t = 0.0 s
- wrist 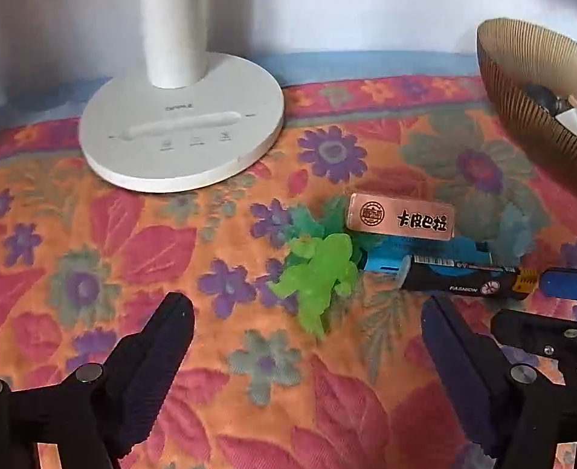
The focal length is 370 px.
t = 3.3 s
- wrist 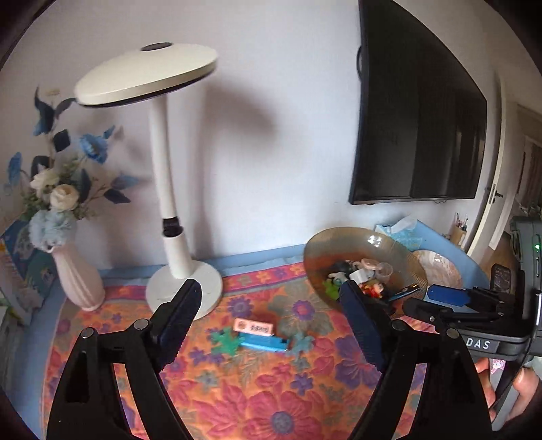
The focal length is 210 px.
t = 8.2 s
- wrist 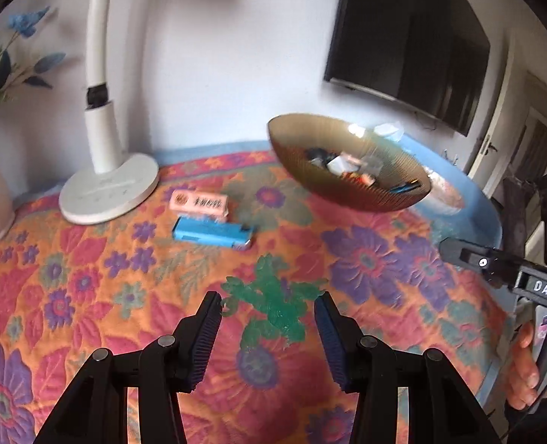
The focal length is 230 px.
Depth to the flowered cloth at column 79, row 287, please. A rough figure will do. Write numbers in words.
Six inches
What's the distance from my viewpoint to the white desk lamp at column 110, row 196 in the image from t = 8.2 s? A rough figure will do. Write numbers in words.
Nine inches
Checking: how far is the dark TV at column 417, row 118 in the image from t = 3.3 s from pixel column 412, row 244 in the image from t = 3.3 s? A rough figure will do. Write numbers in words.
Fourteen inches
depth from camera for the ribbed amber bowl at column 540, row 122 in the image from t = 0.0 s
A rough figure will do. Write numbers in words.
Eight inches
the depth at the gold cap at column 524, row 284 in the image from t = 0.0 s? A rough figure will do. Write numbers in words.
Seven inches
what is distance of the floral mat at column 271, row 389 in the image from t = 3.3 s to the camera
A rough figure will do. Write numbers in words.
Nine inches
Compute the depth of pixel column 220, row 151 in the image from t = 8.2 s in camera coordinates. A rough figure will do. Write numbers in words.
Fifteen inches
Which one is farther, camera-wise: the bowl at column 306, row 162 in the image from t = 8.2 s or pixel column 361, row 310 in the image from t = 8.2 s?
The bowl at column 306, row 162 in the image from t = 8.2 s
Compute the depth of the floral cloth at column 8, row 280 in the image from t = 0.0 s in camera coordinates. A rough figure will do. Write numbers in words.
Seven inches
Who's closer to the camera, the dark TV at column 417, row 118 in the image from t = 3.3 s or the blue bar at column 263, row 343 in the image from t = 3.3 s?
The blue bar
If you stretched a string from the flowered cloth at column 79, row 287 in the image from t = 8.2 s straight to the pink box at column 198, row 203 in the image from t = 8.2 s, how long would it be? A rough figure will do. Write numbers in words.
Six inches
